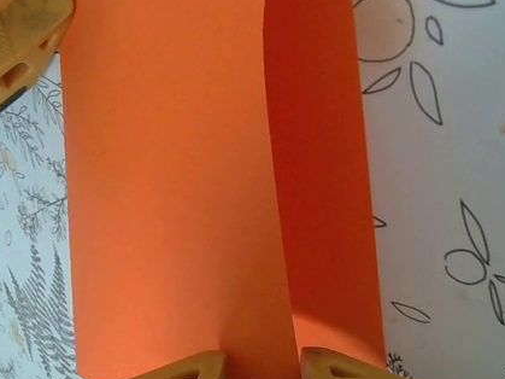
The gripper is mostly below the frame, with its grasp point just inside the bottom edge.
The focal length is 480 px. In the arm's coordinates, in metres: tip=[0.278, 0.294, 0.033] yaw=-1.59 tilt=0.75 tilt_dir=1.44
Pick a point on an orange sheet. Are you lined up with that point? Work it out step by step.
Orange sheet: at (221, 221)
Going straight down, the gripper lands at: (274, 365)
Offset right in the picture ≈ -0.021 m
Offset up in the picture ≈ 0.023 m
Picture right, in the arm's axes = (cos(yaw), sin(yaw)) = (cos(-1.59), sin(-1.59)) = (-0.019, -1.000)
Picture up, in the arm's axes = (-sin(yaw), cos(yaw)) = (1.000, -0.019)
Move = offset right × picture right + offset up × picture up = -0.021 × (-0.019, -1.000) + 0.023 × (1.000, -0.019) = (0.023, 0.021) m
Goal = tip + move = (0.278, 0.294) + (0.023, 0.021) = (0.301, 0.315) m
Length of the move = √(0.023² + 0.021²) = 0.031 m
Lined up (within 0.02 m)? 0.031 ≥ 0.02, so no
